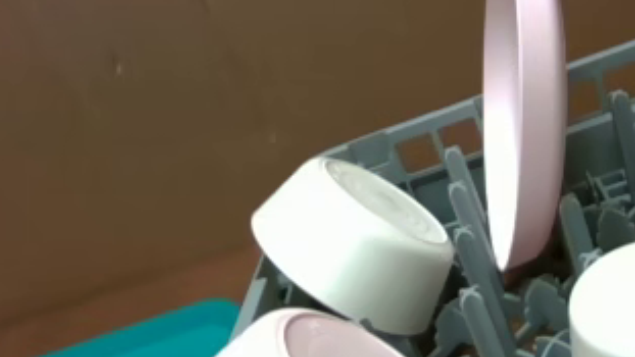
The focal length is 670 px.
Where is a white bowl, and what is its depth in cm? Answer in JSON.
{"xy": [354, 239], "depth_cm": 32.3}
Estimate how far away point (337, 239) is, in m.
0.32
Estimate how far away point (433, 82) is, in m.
0.58
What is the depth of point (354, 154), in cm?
47.6
